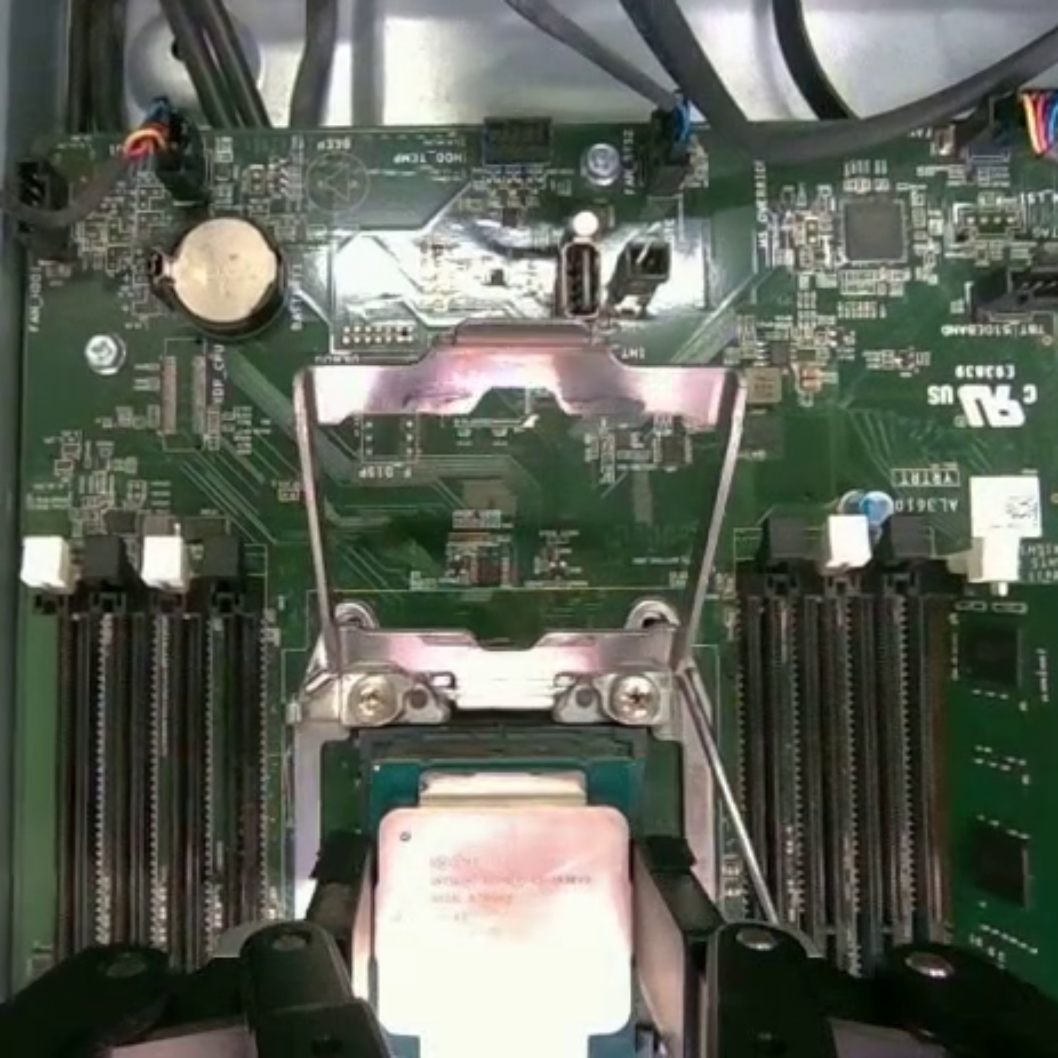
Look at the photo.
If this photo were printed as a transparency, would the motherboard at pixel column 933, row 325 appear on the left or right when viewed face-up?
right

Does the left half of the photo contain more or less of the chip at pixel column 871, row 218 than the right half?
less

